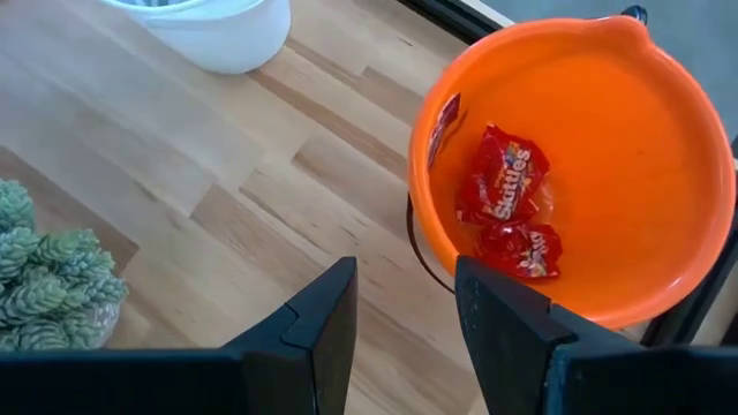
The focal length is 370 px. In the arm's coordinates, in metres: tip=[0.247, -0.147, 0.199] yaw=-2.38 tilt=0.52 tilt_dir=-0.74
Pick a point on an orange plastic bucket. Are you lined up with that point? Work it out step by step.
Orange plastic bucket: at (572, 81)
Where the gripper would land: (399, 269)
Offset right in the image ≈ 0.108 m
Offset up in the image ≈ 0.117 m
Image right, in the arm's axes = (cos(yaw), sin(yaw)) = (cos(-2.38), sin(-2.38)) = (-0.724, -0.690)
Image up, in the arm's axes = (-sin(yaw), cos(yaw)) = (0.690, -0.724)
Move = offset right × image right + offset up × image up = 0.108 × (-0.724, -0.690) + 0.117 × (0.690, -0.724) = (0.003, -0.159) m
Target = tip + move = (0.247, -0.147) + (0.003, -0.159) = (0.250, -0.306) m
Length of the move = √(0.003² + (-0.159)²) = 0.159 m
Lined up (within 0.02 m)? 0.159 ≥ 0.02, so no
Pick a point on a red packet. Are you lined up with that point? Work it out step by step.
Red packet: at (501, 185)
Where the gripper would land: (399, 269)
Offset right in the image ≈ 0.082 m
Offset up in the image ≈ 0.068 m
Image right, in the arm's axes = (cos(yaw), sin(yaw)) = (cos(-2.38), sin(-2.38)) = (-0.724, -0.690)
Image up, in the arm's axes = (-sin(yaw), cos(yaw)) = (0.690, -0.724)
Move = offset right × image right + offset up × image up = 0.082 × (-0.724, -0.690) + 0.068 × (0.690, -0.724) = (-0.012, -0.106) m
Target = tip + move = (0.247, -0.147) + (-0.012, -0.106) = (0.235, -0.253) m
Length of the move = √((-0.012)² + (-0.106)²) = 0.107 m
Lined up (within 0.02 m)? 0.107 ≥ 0.02, so no
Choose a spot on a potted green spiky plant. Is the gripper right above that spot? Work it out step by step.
Potted green spiky plant: at (62, 292)
Where the gripper would land: (399, 269)
Offset right in the image ≈ -0.203 m
Offset up in the image ≈ -0.015 m
Image right, in the arm's axes = (cos(yaw), sin(yaw)) = (cos(-2.38), sin(-2.38)) = (-0.724, -0.690)
Image up, in the arm's axes = (-sin(yaw), cos(yaw)) = (0.690, -0.724)
Move = offset right × image right + offset up × image up = -0.203 × (-0.724, -0.690) + (-0.015) × (0.690, -0.724) = (0.137, 0.151) m
Target = tip + move = (0.247, -0.147) + (0.137, 0.151) = (0.384, 0.004) m
Length of the move = √(0.137² + 0.151²) = 0.204 m
Lined up (within 0.02 m)? 0.204 ≥ 0.02, so no
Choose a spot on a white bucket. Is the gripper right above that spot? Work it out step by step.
White bucket: at (226, 34)
Where the gripper would land: (399, 269)
Offset right in the image ≈ -0.126 m
Offset up in the image ≈ 0.167 m
Image right, in the arm's axes = (cos(yaw), sin(yaw)) = (cos(-2.38), sin(-2.38)) = (-0.724, -0.690)
Image up, in the arm's axes = (-sin(yaw), cos(yaw)) = (0.690, -0.724)
Move = offset right × image right + offset up × image up = -0.126 × (-0.724, -0.690) + 0.167 × (0.690, -0.724) = (0.206, -0.034) m
Target = tip + move = (0.247, -0.147) + (0.206, -0.034) = (0.453, -0.181) m
Length of the move = √(0.206² + (-0.034)²) = 0.209 m
Lined up (within 0.02 m)? 0.209 ≥ 0.02, so no
